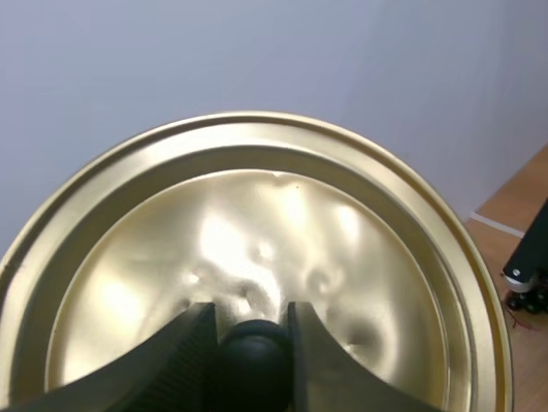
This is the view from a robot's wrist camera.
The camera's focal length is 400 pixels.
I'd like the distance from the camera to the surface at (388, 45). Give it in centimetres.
About 51cm.
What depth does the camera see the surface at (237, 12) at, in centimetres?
40cm.
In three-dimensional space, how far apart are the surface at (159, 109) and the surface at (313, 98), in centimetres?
About 18cm, straight-line.
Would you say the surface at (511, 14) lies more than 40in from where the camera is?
no
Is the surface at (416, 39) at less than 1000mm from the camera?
yes
